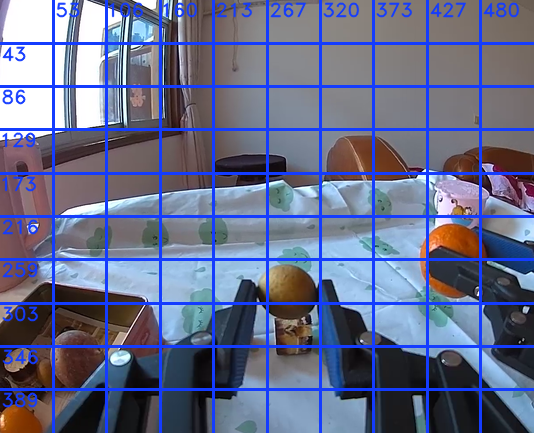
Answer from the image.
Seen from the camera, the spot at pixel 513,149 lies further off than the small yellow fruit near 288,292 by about 1.756 m.
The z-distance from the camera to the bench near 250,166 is 2.025 m.
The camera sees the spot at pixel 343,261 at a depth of 0.336 m.
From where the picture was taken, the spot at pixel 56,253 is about 0.340 m away.
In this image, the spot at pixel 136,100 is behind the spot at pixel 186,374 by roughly 1.693 m.
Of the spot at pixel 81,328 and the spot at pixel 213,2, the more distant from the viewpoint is the spot at pixel 213,2.
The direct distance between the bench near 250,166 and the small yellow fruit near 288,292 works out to 1.963 m.
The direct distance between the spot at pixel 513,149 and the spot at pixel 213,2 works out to 3.411 m.
